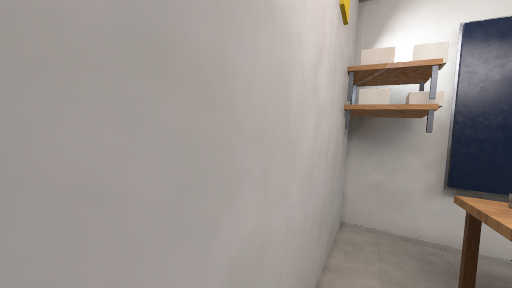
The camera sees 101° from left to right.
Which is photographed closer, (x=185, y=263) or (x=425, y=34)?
(x=185, y=263)

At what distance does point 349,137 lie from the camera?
2.826 m

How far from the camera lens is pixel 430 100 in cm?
196.1

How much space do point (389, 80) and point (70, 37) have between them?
110.38 inches

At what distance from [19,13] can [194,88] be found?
0.214 m

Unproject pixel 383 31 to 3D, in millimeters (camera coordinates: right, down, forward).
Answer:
(1591, -1404, 2651)

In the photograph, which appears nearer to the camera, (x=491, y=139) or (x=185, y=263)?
(x=185, y=263)

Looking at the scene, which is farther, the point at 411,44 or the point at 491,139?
the point at 411,44

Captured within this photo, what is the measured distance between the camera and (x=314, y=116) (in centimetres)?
116.2

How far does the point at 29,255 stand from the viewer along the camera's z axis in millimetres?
206

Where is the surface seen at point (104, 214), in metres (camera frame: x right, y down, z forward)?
(-0.187, 0.087, 0.262)

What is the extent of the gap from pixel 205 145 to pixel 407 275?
230.3 centimetres

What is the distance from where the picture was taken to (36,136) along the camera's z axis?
0.668 ft

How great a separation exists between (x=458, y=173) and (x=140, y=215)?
2.941m

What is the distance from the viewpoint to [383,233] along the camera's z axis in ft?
8.612

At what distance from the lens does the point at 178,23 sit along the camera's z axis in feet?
1.102

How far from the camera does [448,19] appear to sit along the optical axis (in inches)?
92.80

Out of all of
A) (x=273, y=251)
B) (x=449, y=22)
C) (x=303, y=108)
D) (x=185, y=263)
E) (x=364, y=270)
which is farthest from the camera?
(x=449, y=22)

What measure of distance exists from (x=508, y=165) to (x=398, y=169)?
877mm

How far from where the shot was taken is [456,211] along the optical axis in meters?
2.312

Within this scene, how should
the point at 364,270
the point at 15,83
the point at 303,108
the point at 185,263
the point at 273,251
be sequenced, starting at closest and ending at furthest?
the point at 15,83 < the point at 185,263 < the point at 273,251 < the point at 303,108 < the point at 364,270

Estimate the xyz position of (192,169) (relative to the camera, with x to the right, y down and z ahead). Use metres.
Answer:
(-0.116, 0.047, 0.387)

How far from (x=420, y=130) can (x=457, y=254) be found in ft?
4.527
